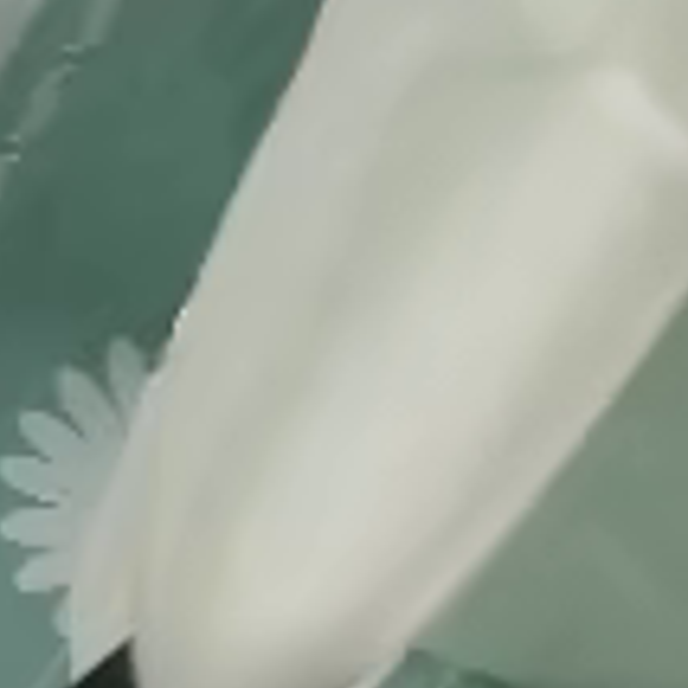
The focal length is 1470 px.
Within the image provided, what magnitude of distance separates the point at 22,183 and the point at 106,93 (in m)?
0.044

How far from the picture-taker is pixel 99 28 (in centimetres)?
50.5

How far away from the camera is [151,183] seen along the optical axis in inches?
20.18

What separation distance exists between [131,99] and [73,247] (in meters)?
0.056

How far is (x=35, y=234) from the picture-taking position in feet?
1.706

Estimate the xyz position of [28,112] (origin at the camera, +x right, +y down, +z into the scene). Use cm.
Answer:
(-11.1, -8.2, 51.3)

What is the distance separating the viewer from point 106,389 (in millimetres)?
524

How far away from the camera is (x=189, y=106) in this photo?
0.507 metres

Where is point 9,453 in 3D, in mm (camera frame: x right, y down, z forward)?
(-122, 40, 530)

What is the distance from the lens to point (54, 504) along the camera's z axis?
0.530 metres

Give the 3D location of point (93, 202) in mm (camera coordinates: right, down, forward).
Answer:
(-88, -50, 516)

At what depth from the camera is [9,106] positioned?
513 millimetres

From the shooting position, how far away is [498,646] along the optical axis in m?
0.451

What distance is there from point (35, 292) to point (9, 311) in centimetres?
1.2

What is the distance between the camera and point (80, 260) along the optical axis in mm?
520
